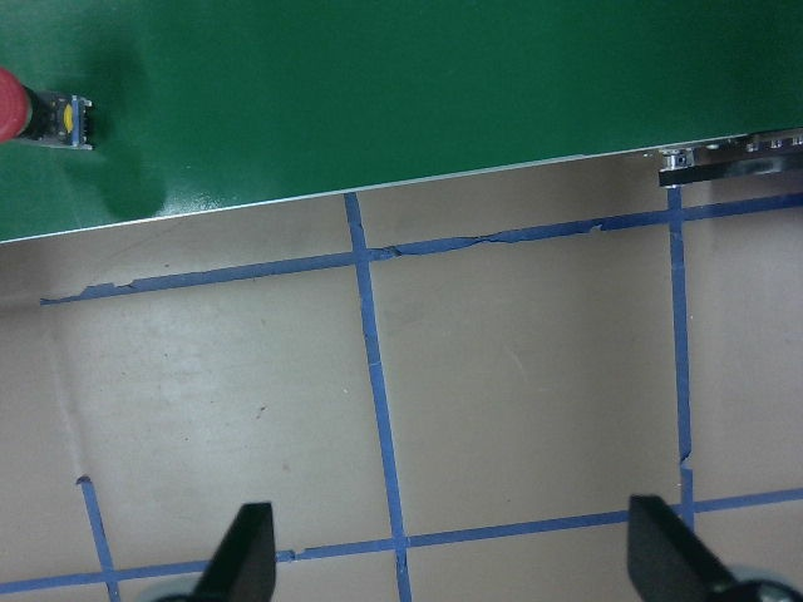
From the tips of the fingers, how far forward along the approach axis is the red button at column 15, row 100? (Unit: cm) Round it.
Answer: about 15 centimeters
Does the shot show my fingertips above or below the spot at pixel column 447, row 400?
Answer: below
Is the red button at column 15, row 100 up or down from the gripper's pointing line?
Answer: up
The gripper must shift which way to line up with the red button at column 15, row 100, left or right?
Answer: left
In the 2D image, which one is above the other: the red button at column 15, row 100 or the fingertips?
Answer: the red button at column 15, row 100
